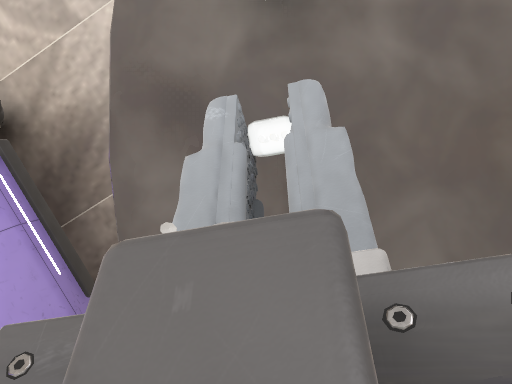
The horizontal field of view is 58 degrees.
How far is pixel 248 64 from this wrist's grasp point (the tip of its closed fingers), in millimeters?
106

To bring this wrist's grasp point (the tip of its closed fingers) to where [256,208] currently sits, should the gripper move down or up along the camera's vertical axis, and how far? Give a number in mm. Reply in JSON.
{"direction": "down", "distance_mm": 28}

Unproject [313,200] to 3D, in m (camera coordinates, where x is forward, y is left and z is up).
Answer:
(0.104, -0.013, -0.002)

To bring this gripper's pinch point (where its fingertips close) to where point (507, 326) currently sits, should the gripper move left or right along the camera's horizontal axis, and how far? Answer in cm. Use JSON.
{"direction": "right", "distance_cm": 2.9}

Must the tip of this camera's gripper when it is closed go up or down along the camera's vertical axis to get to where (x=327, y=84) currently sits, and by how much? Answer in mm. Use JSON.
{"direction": "up", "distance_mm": 34}

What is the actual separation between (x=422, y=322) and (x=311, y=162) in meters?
0.06

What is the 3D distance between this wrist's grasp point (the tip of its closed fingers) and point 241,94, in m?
0.10

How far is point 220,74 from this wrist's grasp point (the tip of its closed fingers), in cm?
10.9

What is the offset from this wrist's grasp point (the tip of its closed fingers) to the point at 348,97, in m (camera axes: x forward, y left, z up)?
(0.090, -0.044, 0.027)

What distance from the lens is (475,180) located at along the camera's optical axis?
24.2 cm

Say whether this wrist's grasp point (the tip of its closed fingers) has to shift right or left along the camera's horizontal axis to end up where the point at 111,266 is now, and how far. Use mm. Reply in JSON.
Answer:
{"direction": "left", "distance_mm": 23}

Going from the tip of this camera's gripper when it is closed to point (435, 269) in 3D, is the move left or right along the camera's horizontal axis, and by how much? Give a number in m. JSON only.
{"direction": "right", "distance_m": 0.023}

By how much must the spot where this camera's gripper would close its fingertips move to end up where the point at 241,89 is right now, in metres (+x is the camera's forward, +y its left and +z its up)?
(0.097, 0.013, 0.033)

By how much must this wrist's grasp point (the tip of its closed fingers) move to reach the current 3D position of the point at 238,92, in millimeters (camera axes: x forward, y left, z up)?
(97, 15, 32)

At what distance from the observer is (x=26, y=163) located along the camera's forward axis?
0.90 m

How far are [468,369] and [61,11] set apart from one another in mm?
961

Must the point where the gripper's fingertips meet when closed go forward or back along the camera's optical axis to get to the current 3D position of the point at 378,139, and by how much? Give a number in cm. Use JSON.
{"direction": "forward", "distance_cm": 9.0}

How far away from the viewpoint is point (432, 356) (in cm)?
6.2

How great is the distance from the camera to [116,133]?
26.5 centimetres
